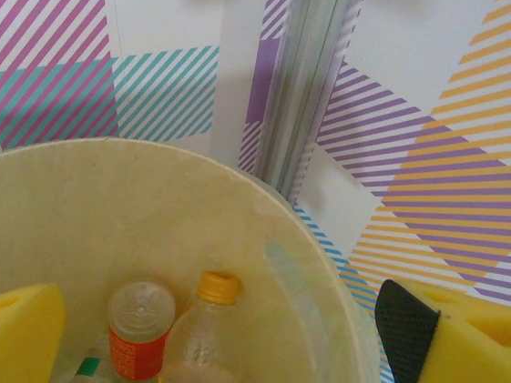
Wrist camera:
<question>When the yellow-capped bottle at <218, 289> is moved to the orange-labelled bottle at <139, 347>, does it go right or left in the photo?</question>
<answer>left</answer>
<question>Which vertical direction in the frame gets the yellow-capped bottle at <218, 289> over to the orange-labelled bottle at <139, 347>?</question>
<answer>down</answer>
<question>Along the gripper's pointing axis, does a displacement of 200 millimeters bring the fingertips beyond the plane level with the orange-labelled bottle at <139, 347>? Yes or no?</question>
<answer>yes</answer>
